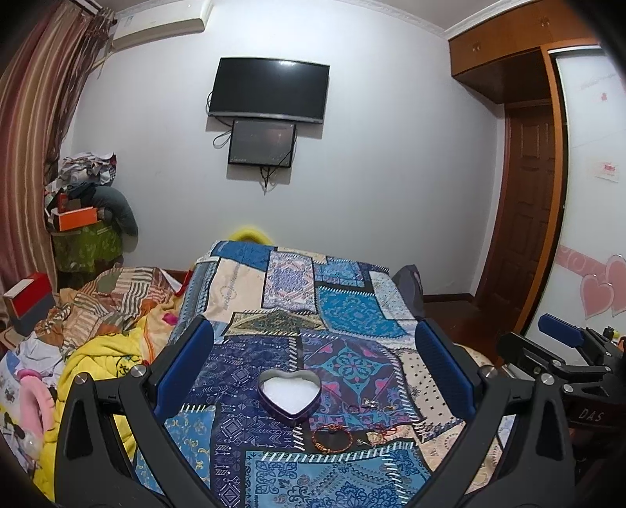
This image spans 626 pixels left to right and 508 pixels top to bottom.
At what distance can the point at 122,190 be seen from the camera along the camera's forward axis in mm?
1291

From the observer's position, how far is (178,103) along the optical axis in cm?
119.8

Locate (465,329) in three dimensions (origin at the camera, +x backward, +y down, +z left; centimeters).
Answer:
(-165.4, 64.8, -126.4)

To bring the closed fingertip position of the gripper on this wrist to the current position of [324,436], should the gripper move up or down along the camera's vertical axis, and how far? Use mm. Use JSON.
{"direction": "down", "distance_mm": 227}

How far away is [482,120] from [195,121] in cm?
236.6

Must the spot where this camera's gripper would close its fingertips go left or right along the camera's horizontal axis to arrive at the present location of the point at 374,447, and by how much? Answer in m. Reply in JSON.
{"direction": "right", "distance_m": 0.086}

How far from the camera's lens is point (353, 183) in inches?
61.68

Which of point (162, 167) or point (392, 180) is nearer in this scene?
point (162, 167)

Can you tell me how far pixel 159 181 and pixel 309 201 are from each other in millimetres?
1055

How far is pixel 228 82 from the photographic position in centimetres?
116.1

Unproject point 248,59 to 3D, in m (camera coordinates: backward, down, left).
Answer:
(-1.128, -1.231, 0.418)

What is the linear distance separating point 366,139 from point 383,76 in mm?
542

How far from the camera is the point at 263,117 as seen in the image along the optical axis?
1285mm

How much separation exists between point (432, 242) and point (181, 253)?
193.9 cm

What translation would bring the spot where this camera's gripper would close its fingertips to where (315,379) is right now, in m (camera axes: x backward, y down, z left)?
(-0.220, 0.171, -0.002)

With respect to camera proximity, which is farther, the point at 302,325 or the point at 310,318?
the point at 310,318

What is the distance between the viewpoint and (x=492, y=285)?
1.746 m

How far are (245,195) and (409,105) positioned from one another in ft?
4.464

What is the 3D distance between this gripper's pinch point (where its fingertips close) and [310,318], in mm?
506

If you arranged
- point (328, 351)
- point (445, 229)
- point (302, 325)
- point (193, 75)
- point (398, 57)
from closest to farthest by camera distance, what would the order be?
1. point (328, 351)
2. point (302, 325)
3. point (193, 75)
4. point (398, 57)
5. point (445, 229)

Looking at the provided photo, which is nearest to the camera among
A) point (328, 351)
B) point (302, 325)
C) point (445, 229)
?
point (328, 351)

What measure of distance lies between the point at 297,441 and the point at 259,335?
23.8 centimetres

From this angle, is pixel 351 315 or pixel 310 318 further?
pixel 351 315

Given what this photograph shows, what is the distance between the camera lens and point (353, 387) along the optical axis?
36.7cm

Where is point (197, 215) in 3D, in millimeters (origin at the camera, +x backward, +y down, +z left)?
(-1466, -242, 778)

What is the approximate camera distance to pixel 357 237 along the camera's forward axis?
5.552ft

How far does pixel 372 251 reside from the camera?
174.5 cm
